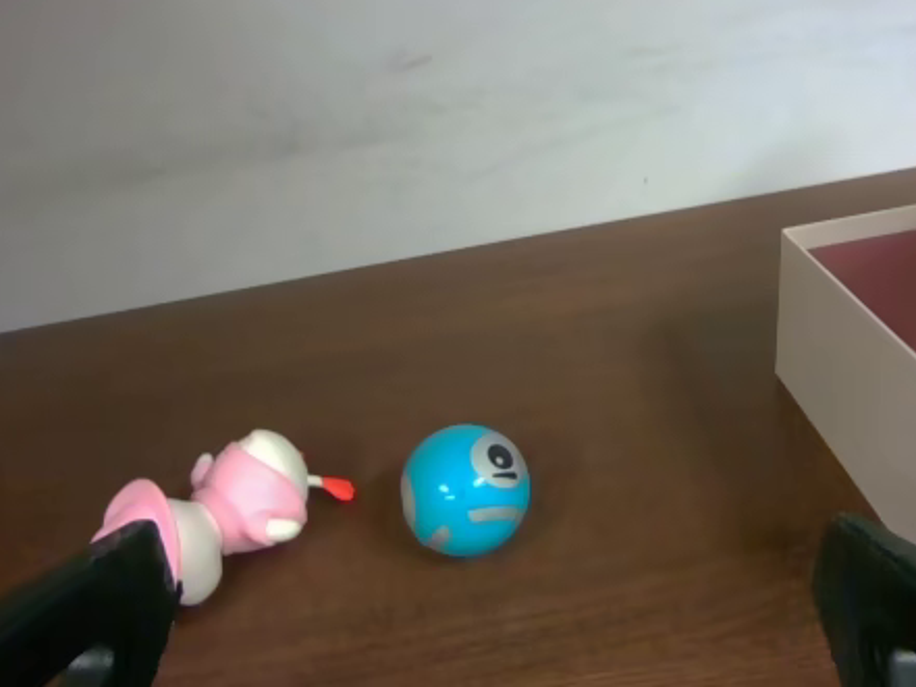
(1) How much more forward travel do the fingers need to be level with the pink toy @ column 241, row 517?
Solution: 17.4 centimeters.
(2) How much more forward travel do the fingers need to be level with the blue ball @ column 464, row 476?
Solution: 15.8 centimeters.
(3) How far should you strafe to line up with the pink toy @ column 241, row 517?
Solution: Left 12.3 centimeters.
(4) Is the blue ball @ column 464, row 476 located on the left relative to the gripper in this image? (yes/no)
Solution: Yes.
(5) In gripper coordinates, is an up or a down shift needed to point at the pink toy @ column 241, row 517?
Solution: Down.
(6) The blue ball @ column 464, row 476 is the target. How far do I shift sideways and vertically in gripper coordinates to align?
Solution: Left 1.5 centimeters and down 11.7 centimeters.
